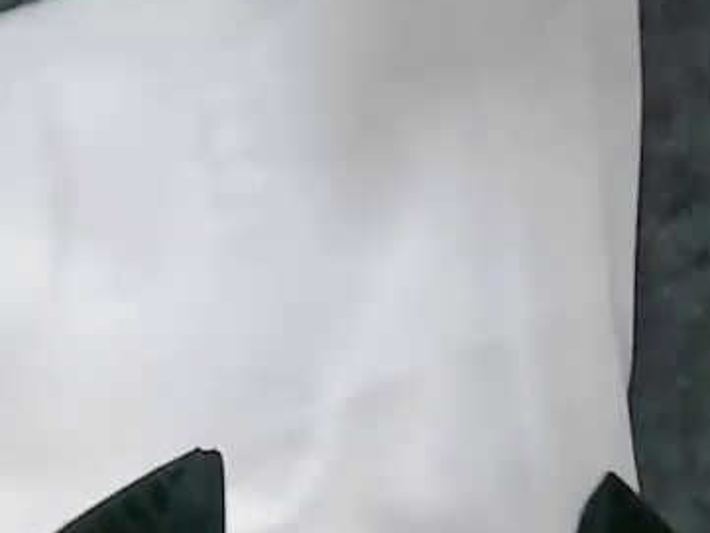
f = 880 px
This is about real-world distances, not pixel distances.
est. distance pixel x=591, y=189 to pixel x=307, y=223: 2.1 inches.
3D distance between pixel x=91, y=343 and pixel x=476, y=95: 3.5 inches.
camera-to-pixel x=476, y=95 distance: 6.5 inches.
